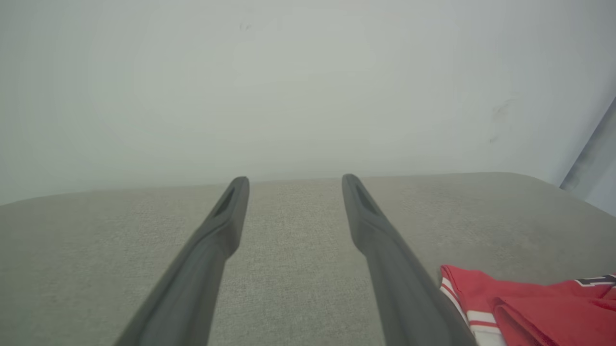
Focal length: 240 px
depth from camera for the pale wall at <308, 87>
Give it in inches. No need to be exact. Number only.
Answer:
21
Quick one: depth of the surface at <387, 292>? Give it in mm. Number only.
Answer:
63
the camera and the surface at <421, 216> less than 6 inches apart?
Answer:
No.
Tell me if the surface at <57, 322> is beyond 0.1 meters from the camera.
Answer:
Yes.
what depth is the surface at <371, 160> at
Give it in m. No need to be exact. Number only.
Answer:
0.65
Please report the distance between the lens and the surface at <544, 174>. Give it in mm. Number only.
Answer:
868
